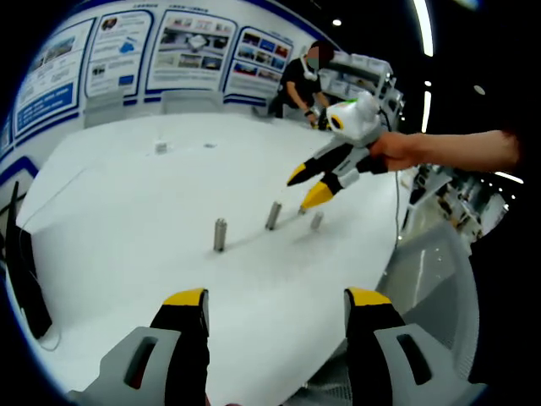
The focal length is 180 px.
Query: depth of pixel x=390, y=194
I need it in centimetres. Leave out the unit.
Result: 69.5
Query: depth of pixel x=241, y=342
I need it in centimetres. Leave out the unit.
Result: 15.8
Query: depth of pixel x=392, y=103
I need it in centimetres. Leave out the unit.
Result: 238.3
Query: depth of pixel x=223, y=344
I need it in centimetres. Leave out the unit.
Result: 14.9
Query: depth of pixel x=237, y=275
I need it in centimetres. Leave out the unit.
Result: 23.0
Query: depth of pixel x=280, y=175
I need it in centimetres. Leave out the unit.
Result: 50.3
